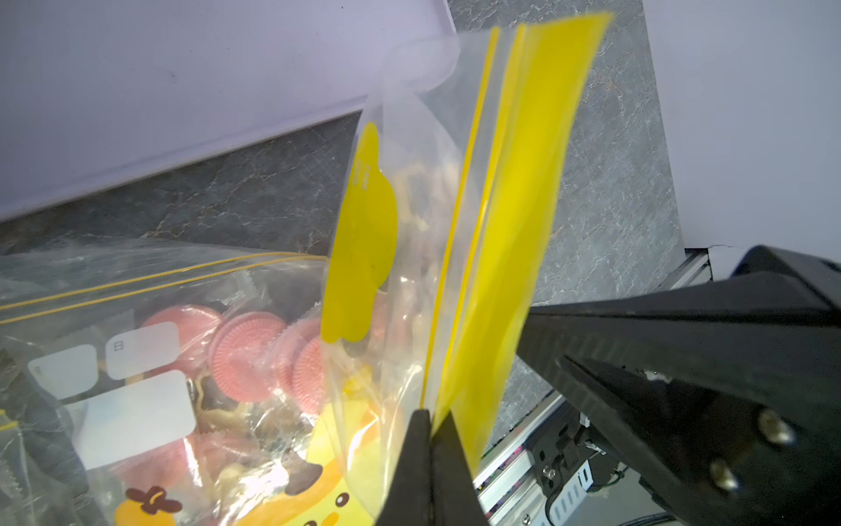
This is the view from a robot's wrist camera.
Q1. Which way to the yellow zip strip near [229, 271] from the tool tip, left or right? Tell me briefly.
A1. Should be left.

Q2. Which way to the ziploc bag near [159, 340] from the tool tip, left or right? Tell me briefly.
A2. Should be left.

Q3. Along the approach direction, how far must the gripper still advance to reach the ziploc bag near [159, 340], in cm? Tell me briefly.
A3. It's 5.6 centimetres.

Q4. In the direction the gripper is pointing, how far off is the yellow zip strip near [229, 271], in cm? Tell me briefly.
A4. Around 9.3 centimetres forward.

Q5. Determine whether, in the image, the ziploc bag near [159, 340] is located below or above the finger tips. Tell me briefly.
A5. In the image, the ziploc bag near [159, 340] is above the finger tips.

